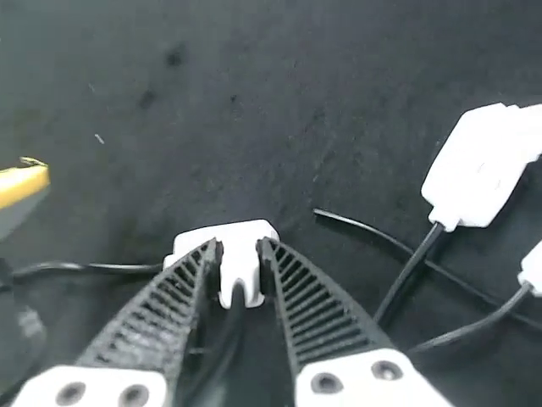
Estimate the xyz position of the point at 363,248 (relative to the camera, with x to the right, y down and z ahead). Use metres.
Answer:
(0.048, 0.025, 0.190)

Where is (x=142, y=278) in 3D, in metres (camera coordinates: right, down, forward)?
(-0.070, 0.045, 0.218)

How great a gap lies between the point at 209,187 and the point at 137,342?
0.495 ft

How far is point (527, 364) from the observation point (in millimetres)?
154

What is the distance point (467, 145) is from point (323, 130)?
3.14 inches

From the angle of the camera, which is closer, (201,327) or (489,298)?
(201,327)

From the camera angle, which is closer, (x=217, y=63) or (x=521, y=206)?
(x=521, y=206)

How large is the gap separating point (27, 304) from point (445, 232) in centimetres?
23.9

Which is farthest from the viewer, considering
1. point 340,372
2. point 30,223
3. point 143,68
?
point 143,68

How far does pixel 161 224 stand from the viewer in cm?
23.0

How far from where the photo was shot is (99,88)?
29.9 cm

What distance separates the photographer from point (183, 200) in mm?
233

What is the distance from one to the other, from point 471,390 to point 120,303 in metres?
0.175

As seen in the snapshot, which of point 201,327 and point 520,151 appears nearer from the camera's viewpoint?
point 201,327

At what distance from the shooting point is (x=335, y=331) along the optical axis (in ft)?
0.295

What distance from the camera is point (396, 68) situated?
22.9 centimetres

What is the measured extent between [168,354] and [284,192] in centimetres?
14.1

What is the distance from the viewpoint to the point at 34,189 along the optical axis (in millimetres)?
161

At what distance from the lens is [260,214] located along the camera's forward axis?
0.214 meters

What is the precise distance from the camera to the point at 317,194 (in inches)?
8.25

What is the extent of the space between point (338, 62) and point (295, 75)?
0.028m

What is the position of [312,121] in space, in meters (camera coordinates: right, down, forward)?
(0.028, -0.046, 0.230)

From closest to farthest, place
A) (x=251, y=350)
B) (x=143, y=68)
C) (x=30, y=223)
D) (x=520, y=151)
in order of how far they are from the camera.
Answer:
(x=520, y=151) → (x=251, y=350) → (x=30, y=223) → (x=143, y=68)
